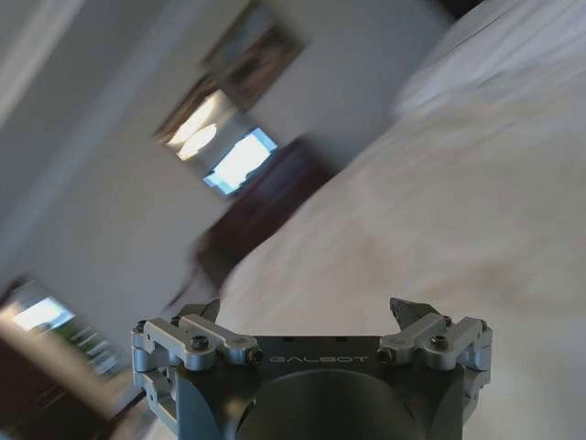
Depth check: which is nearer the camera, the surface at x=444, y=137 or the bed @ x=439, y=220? the bed @ x=439, y=220
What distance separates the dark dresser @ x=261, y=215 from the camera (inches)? approximately 123.0 in
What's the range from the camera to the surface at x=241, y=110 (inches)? approximately 132.6 in
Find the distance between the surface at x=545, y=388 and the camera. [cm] approximately 20.4 cm
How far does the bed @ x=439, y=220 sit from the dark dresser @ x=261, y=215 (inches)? approximately 106.2 in
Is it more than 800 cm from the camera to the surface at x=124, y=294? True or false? false
